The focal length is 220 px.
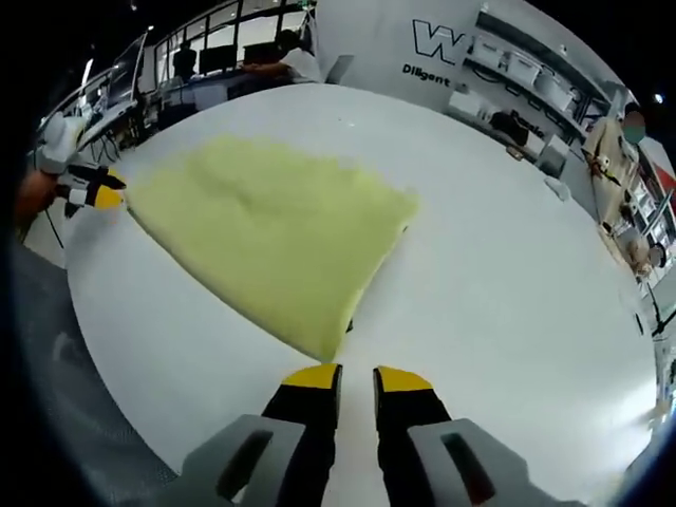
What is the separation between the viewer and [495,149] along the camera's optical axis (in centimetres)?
60.1

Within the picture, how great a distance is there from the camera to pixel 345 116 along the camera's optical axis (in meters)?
0.457

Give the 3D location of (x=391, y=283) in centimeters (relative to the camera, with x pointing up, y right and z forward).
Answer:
(-1.5, 3.4, 18.7)

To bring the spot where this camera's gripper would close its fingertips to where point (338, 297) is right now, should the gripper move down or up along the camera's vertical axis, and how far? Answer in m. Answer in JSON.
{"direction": "up", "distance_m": 0.032}

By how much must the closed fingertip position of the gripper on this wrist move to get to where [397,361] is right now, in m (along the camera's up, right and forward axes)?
(-0.014, 0.022, 0.020)

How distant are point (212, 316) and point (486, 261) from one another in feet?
0.909

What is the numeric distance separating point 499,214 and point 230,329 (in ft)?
1.262

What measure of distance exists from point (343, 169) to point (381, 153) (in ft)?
0.366

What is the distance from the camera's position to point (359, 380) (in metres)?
0.136

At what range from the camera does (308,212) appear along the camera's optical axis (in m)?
0.212

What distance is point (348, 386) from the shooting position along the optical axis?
0.133 m

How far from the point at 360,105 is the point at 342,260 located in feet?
2.064

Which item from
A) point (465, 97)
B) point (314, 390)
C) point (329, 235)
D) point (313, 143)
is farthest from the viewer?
point (465, 97)

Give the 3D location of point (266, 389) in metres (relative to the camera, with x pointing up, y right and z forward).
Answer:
(-0.081, -0.055, 0.122)

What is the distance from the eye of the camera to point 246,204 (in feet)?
0.698

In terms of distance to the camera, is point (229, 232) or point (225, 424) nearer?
point (225, 424)

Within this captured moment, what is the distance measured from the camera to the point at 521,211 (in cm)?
33.1

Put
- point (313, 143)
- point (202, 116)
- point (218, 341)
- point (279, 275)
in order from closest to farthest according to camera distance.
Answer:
point (218, 341), point (279, 275), point (313, 143), point (202, 116)

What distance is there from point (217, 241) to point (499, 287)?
292 mm

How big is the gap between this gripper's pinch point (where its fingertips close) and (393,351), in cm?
3.2

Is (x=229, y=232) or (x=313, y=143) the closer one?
(x=229, y=232)

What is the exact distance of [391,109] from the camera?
23.47 inches

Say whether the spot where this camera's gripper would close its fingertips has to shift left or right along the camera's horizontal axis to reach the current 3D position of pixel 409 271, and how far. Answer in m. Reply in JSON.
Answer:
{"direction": "right", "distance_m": 0.041}

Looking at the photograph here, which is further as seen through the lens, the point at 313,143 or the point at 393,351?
the point at 313,143

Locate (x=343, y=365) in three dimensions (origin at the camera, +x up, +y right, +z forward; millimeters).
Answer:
(-68, -5, 141)

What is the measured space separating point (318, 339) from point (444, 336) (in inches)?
3.92

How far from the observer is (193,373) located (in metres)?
0.115
